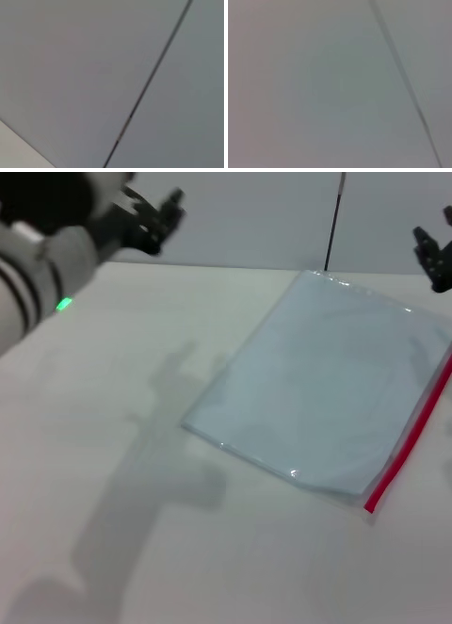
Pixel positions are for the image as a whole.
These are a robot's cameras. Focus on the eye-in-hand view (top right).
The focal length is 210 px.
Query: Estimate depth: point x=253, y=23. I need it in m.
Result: Around 0.30 m.
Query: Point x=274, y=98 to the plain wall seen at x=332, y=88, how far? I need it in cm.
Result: roughly 9 cm
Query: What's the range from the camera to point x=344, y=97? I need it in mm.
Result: The camera is 355 mm from point x=344, y=97.
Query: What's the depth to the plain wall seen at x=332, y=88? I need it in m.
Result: 0.35 m, roughly.
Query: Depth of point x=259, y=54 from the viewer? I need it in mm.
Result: Its depth is about 310 mm.
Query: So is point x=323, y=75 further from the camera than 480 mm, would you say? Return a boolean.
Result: false
